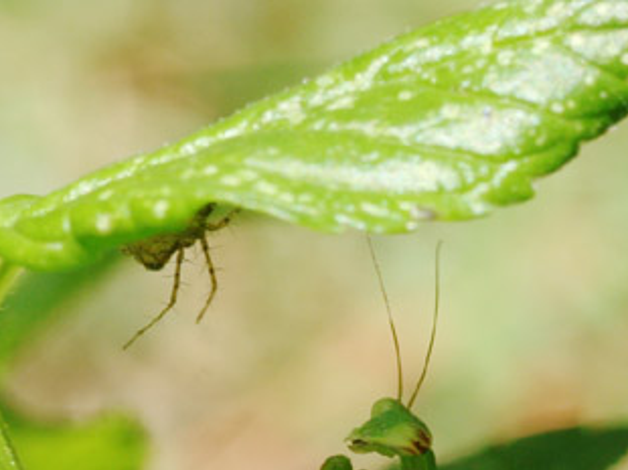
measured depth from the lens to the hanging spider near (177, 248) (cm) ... 14.2
